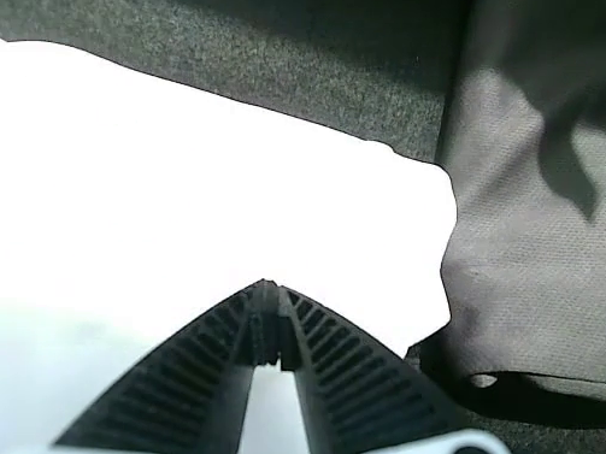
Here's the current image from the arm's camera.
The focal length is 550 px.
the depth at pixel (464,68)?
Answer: 20.3 cm
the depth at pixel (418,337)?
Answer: 18.8 cm
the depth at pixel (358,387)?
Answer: 9.6 cm
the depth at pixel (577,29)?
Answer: 20.7 cm
